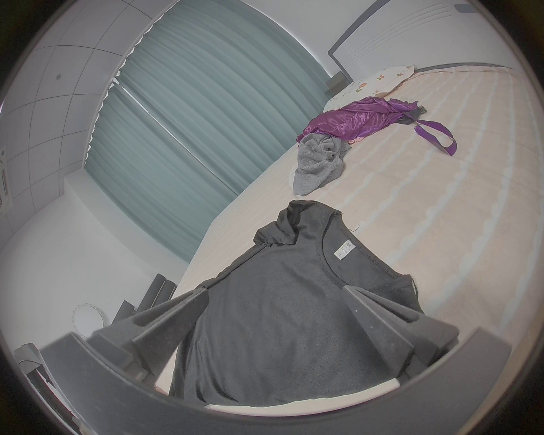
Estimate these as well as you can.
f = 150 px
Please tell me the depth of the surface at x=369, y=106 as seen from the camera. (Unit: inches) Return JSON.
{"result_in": 13.4}

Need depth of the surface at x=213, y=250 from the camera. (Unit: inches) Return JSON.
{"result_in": 29.2}

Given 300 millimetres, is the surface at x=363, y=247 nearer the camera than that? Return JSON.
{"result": true}

